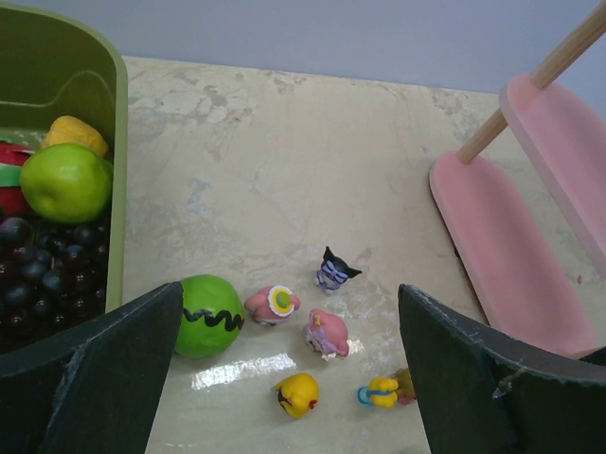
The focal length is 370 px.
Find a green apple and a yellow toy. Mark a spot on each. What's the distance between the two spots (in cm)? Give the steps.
Green apple: pixel (66, 179), depth ~ 30.6 cm
Yellow toy: pixel (297, 390), depth ~ 34.9 cm
Offset across the image ~ 27.3 cm
Depth offset = 34.9 - 30.6 = 4.3 cm
Distance = sqrt(offset across the image**2 + depth offset**2) = sqrt(27.3**2 + 4.3**2) = 27.6 cm
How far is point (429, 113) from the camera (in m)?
0.743
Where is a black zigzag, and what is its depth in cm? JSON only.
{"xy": [211, 321], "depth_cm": 33.1}
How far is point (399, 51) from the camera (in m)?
0.693
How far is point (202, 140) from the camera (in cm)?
52.7
